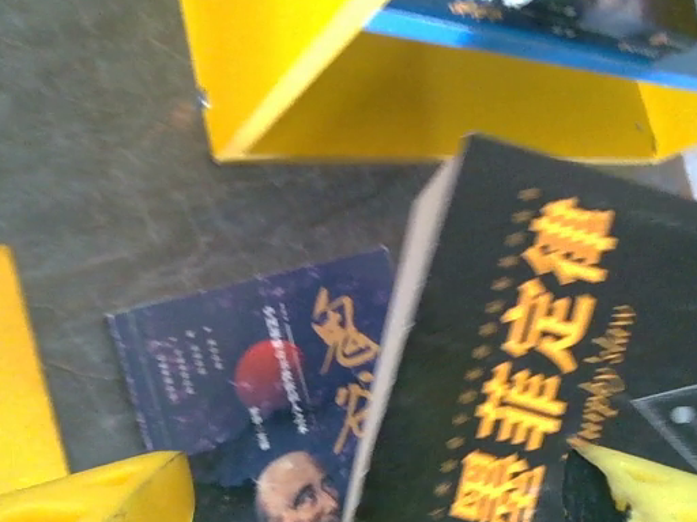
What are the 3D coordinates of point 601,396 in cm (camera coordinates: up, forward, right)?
(-4.6, 17.8, 8.6)

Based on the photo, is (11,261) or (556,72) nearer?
(11,261)

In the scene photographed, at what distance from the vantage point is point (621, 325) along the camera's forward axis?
0.18m

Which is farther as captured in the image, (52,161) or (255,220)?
(255,220)

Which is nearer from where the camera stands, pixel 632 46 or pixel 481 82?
pixel 632 46

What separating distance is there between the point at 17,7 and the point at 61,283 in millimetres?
137

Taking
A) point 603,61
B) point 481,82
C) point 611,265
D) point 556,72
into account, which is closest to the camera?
point 611,265

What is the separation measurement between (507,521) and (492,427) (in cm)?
3.4

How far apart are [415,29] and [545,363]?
0.445 ft

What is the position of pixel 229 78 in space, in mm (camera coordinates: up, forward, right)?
(92, 273, -60)

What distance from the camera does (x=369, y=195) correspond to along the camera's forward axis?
357 millimetres

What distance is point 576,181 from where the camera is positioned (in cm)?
17.5

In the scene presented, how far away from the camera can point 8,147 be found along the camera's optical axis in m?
0.25

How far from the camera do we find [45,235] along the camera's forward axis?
24.9cm

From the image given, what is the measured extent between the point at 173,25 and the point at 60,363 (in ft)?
0.64

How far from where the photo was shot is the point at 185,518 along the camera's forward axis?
3.66 inches

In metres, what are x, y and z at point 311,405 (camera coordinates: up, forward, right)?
(-0.076, 0.279, -0.019)

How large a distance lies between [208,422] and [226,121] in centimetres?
15.1

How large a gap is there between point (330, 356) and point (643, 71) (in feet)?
0.81

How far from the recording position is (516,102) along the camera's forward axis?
0.45 metres

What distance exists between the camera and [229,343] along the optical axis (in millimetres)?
266

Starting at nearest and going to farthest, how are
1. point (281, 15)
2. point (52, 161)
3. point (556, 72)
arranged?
point (281, 15) → point (52, 161) → point (556, 72)

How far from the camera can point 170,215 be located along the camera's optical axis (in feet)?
0.93
